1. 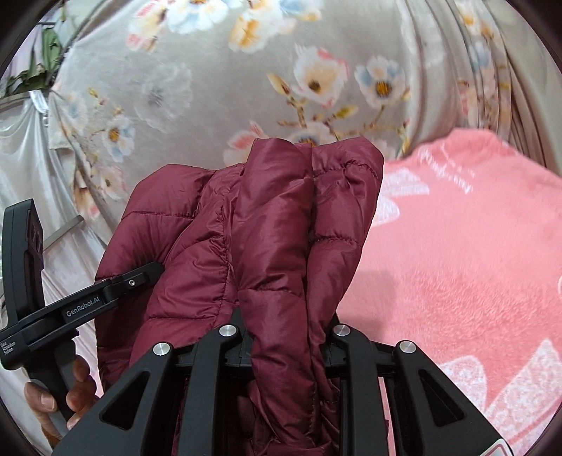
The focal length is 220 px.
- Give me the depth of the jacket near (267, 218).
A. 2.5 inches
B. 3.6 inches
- B.
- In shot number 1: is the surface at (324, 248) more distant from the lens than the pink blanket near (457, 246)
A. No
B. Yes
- A.
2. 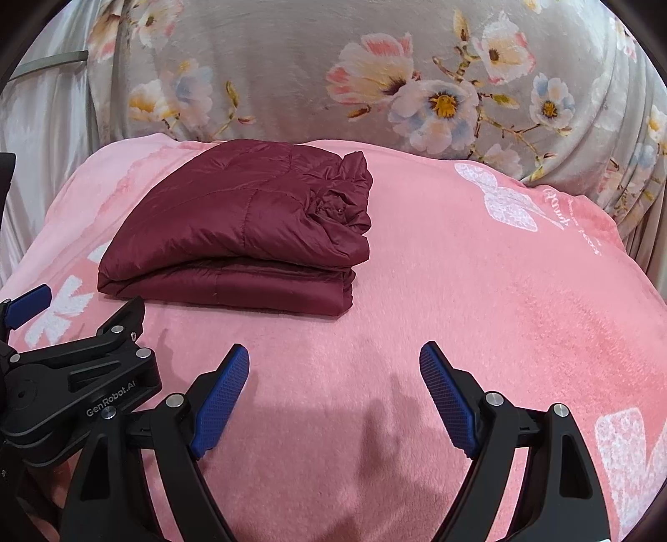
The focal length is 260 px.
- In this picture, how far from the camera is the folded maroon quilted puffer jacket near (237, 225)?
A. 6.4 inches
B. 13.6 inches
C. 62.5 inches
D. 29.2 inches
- A.
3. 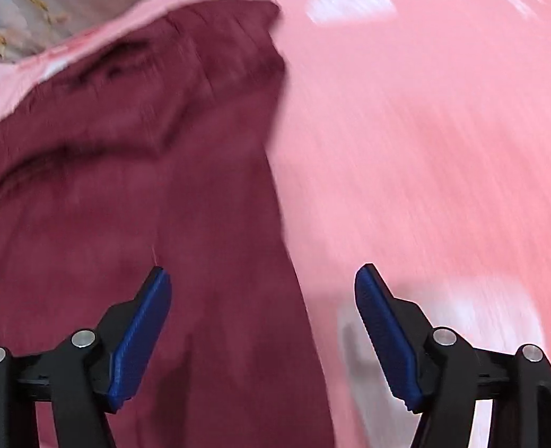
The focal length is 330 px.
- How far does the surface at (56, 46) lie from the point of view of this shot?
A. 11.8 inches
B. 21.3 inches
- B.
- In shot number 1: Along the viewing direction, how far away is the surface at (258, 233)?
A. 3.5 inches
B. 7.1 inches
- A.
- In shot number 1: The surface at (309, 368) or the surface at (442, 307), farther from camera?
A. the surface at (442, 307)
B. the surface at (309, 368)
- A.
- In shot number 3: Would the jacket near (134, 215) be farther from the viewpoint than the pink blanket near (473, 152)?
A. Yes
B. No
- A.
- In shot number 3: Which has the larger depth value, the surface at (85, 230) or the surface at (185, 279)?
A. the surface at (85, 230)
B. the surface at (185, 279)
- A.
